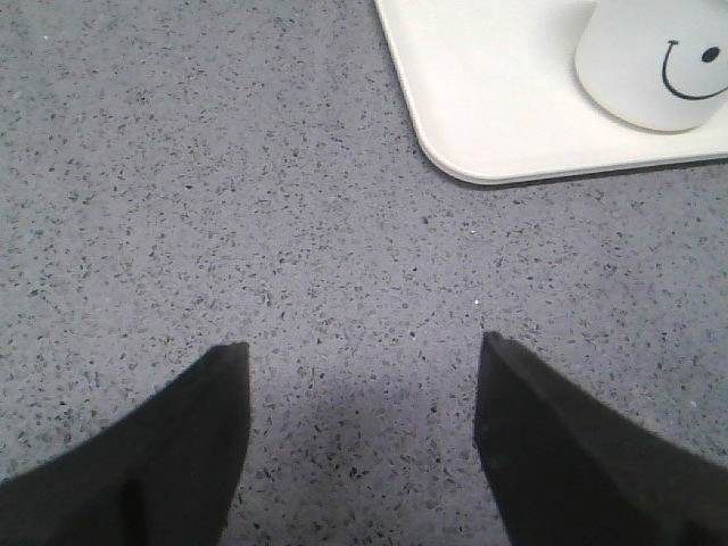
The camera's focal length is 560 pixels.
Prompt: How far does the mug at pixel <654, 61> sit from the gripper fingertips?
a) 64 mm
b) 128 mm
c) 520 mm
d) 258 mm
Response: d

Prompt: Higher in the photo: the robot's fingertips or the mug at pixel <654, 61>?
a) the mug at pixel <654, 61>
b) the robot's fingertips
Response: a

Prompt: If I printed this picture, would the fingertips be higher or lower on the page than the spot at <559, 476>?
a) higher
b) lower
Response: a

